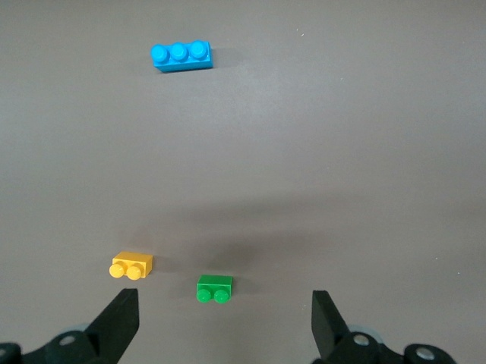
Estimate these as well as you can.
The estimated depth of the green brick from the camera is 21.1 in.
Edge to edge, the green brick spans 2.6 in.
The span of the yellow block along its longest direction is 2.9 in.
